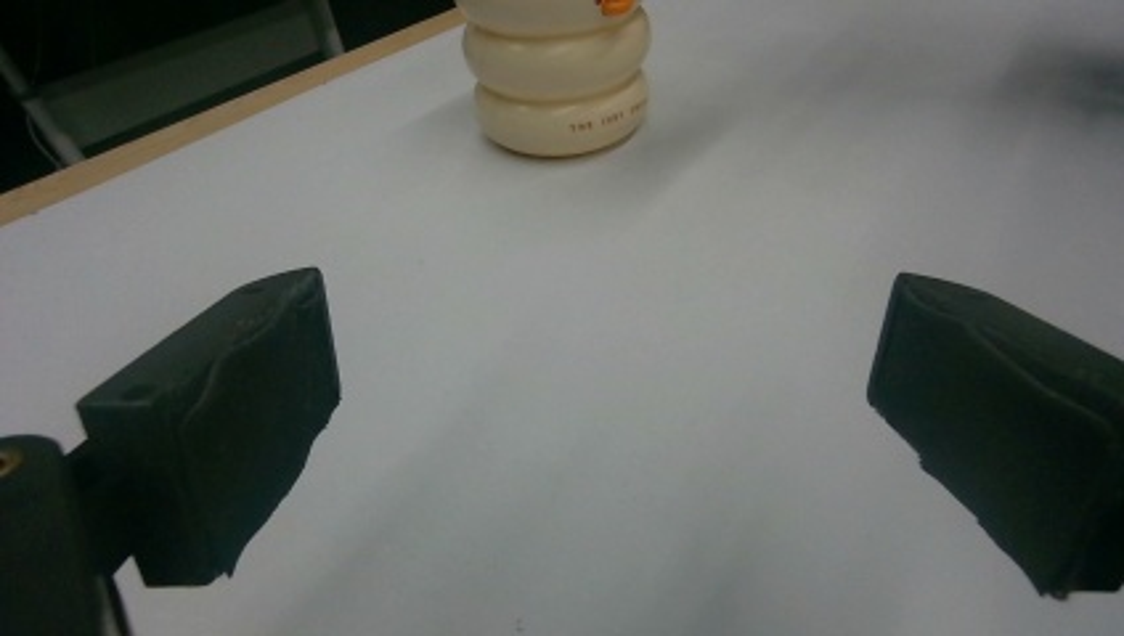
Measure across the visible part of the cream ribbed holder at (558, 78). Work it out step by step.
True size ≈ 9.1 cm
Edges: (478, 79), (645, 79)
Size in the image = 645 - 478 = 167 px
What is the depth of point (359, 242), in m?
0.282
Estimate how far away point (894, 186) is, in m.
0.284
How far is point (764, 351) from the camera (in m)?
0.212
